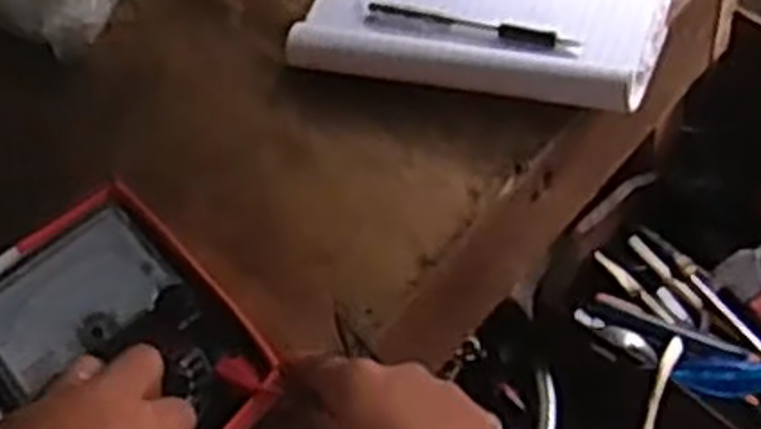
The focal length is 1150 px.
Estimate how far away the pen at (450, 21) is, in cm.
70.9
